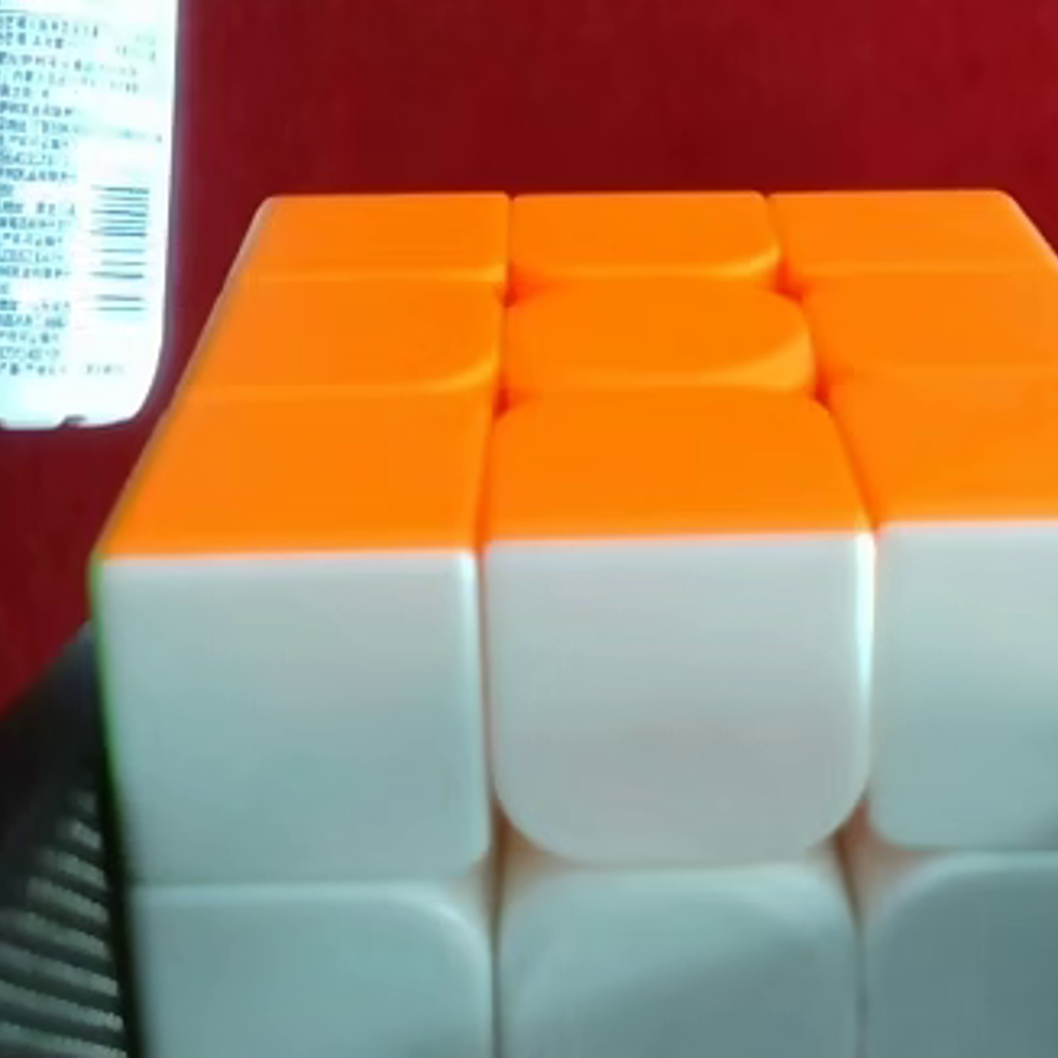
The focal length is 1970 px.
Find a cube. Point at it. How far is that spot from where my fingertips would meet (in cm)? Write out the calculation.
Where the fingertips would meet: at (665, 744), depth ~ 12.0 cm
Cube: at (648, 962), depth ~ 9.5 cm
Ahead = object depth - fingertip depth = 9.5 - 12.0 = -2.5 cm
Right of the fingertips ~ -0.2 cm
Down from the fingertips ~ 0.4 cm
Straight-line distance = sqrt(ahead**2 + right**2 + down**2) = sqrt((-2.5)**2 + (-0.2)**2 + 0.4**2) = 2.5 cm
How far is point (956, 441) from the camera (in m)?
0.097
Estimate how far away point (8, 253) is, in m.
0.307
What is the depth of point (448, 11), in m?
0.424
